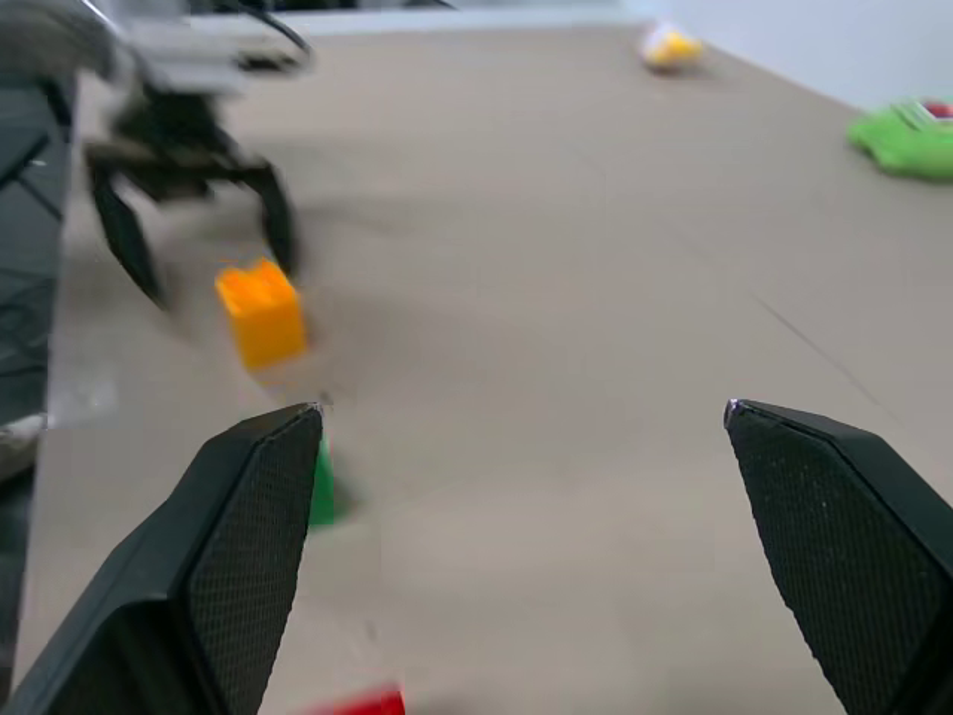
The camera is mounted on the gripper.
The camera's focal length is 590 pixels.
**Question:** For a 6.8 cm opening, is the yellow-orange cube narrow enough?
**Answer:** yes

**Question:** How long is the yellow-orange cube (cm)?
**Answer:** 4.5 cm

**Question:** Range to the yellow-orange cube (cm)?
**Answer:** 26.6 cm

